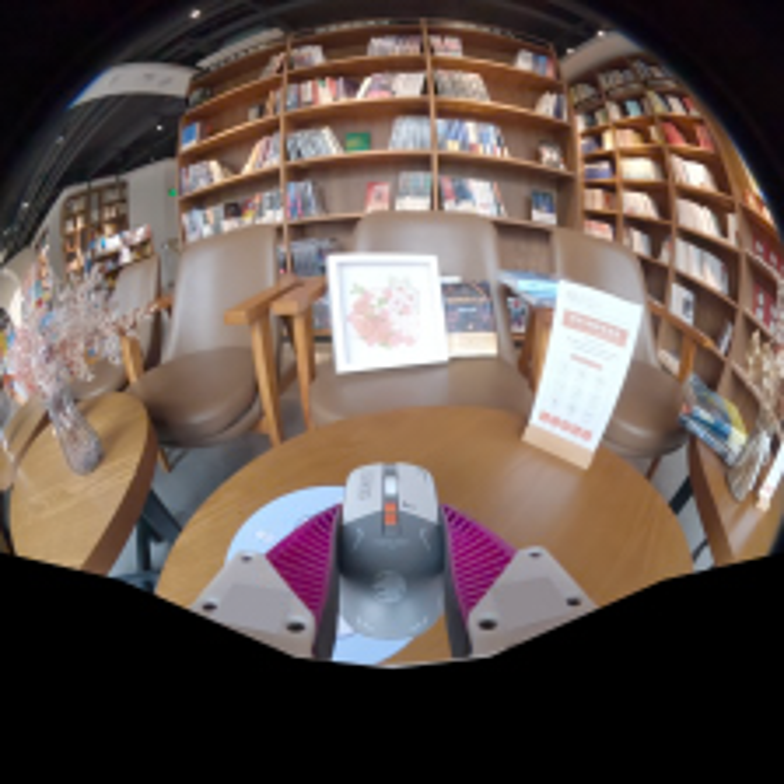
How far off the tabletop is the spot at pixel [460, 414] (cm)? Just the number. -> 0.0
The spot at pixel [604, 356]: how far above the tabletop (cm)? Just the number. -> 14.7
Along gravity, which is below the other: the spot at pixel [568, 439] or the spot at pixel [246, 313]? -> spot at pixel [568, 439]
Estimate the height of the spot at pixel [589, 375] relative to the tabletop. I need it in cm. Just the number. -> 11.9
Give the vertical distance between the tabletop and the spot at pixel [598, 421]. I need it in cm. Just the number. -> 6.7
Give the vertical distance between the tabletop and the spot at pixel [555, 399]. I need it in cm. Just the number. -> 7.1
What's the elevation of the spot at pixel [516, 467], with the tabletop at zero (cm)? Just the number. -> 0.0
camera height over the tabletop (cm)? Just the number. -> 26.7
